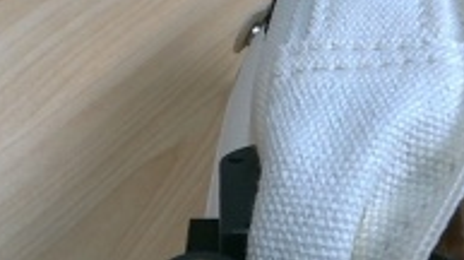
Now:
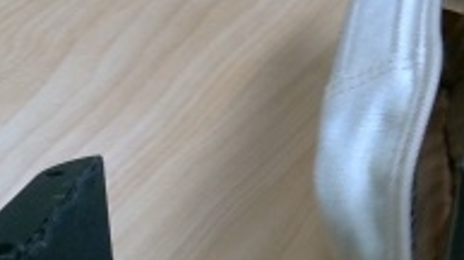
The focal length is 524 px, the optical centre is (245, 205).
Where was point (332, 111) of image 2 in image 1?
moved
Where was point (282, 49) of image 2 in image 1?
[115, 38]
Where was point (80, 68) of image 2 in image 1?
out of view
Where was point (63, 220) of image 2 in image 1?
on the gripper
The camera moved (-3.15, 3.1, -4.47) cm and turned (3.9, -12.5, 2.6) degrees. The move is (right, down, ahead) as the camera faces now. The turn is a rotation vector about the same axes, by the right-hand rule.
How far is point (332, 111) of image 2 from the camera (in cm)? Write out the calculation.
Match in image 1: it moved, so can't triangulate
Depth by eye ≈ 14.4 cm
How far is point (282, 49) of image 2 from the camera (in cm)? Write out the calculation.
Match in image 1: (115, 38)
Lens distortion: small
Corrected for the turn = (115, 38) rotated by (-3.9, 12.5, -2.6) degrees = (227, 84)
Parallax in x = 227 - 282 = -55 px
Pixels from centre = 227 - 245 = -18 px
Depth = (focal length × move right - pixels from centre × move ahead) / parallax = (524 × (-3.15) - (-18) × (-4.47)) / (-55) = (-1650.6 - 80.46) / (-55) = -1731.06 / (-55) = 31.5 cm
